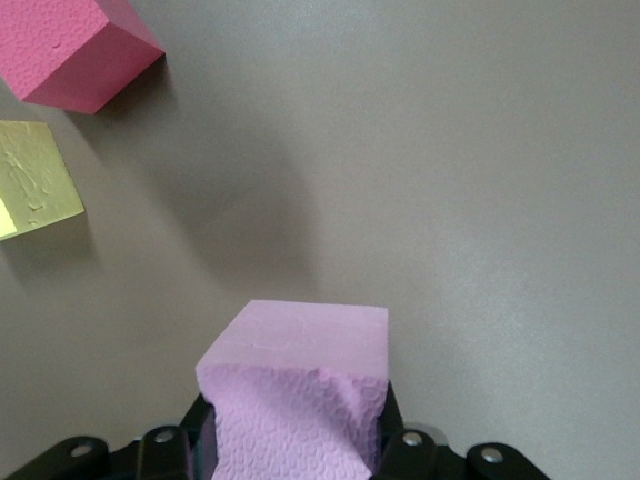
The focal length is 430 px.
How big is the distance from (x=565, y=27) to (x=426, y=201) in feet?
0.407

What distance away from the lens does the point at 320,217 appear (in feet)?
0.899

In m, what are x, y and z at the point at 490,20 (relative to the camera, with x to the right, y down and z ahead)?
(0.097, -0.125, 0.245)

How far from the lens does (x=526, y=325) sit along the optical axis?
0.282 metres

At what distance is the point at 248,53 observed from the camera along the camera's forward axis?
10.09 inches

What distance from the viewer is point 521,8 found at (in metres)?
0.243

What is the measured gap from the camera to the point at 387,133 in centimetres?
26.1

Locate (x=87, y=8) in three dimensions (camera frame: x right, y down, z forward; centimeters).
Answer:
(-10.6, -10.6, 20.0)

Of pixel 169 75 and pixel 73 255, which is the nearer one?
pixel 169 75

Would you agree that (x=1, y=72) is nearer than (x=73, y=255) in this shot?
Yes

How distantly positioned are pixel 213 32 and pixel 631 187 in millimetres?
269

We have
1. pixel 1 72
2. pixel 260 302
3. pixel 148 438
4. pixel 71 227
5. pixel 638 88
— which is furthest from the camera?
pixel 71 227

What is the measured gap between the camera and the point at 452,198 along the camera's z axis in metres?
0.267

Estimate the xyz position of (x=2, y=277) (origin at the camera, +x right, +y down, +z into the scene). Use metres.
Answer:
(-0.217, 0.026, 0.295)

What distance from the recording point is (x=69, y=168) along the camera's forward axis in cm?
27.7

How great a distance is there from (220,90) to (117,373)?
208mm

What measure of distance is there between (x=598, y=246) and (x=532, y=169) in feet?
0.219

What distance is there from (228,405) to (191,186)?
0.177 m

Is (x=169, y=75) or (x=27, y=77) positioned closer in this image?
(x=27, y=77)

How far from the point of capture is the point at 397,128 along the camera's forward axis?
260 millimetres

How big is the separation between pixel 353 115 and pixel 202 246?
0.416 ft

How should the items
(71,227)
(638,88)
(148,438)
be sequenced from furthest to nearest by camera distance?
(71,227)
(638,88)
(148,438)

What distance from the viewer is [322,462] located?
0.411 feet
